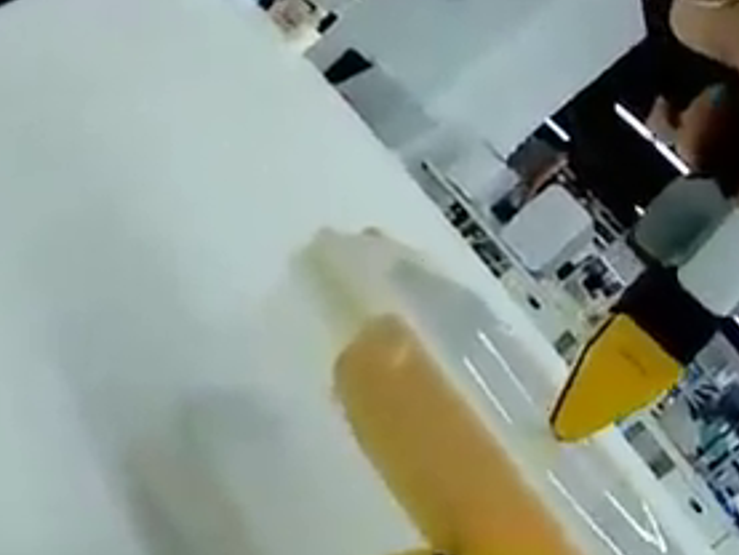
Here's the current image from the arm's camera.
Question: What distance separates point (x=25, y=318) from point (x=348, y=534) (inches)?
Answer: around 5.5 inches

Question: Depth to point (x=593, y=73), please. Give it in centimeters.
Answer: around 361.3 centimeters

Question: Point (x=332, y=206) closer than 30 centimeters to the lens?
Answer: no

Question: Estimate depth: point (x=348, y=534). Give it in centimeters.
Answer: around 19.9 centimeters

